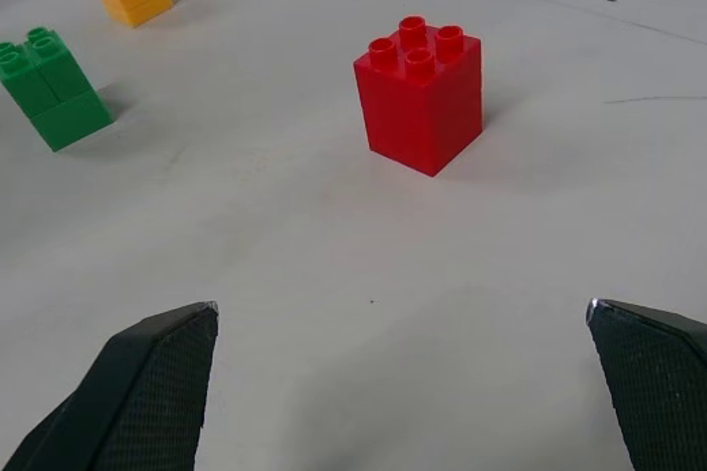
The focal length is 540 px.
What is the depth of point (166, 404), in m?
0.075
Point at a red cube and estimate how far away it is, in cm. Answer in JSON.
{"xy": [418, 75], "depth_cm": 16.1}
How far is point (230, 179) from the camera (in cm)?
19.5
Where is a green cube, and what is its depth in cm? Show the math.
Location: (79, 116)
Opposite edges: (41, 135), (102, 104)
Span in pixels = √((102 − 41)² + (135 − 104)²) = 68 px
True span ≈ 2.8 cm
Depth = focal length × true span ÷ span in pixels = 540 × 2.8 ÷ 68 = 22.2 cm
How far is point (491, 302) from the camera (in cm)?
14.0
